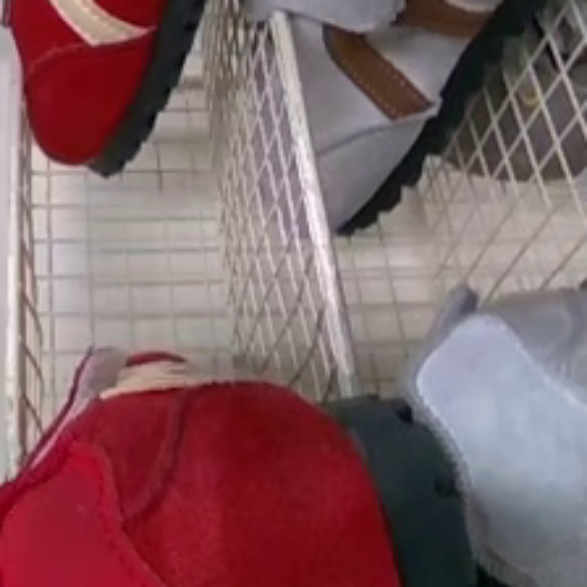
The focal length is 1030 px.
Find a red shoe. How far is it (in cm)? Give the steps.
Position in the image: (179, 507)
Edge pixels: (1, 489), (384, 522)
Size in pixels = sqrt((384 - 1)^2 + (522 - 489)^2) = 384 px
True size ≈ 5.4 cm
Depth = focal length * true size / size in pixels = 1030 * 5.4 / 384 = 14.5 cm
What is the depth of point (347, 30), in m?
0.240
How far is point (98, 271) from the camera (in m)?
0.335
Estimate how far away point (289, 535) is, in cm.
13.9
